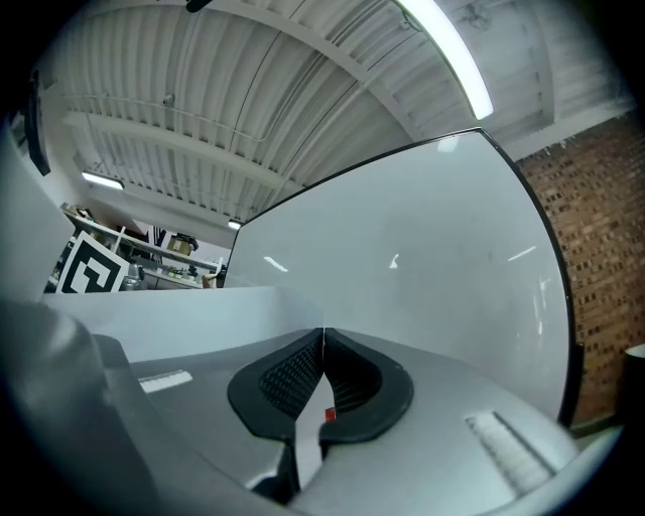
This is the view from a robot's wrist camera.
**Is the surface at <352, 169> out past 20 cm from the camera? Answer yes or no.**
Yes.

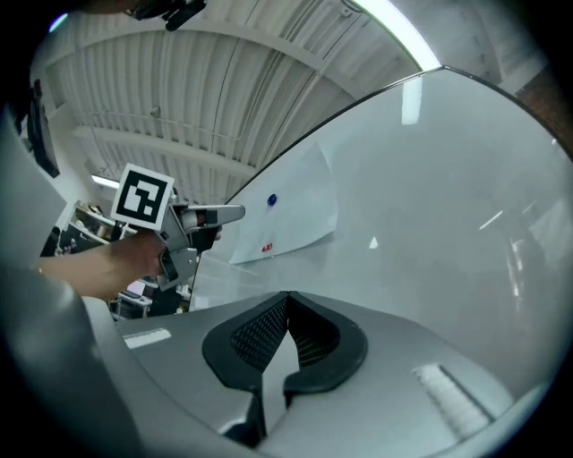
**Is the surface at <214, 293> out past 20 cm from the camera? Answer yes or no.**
Yes.

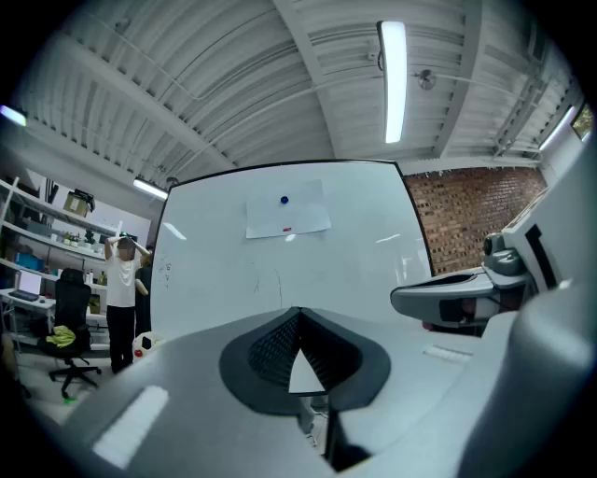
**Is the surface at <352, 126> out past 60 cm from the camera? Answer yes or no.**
Yes.

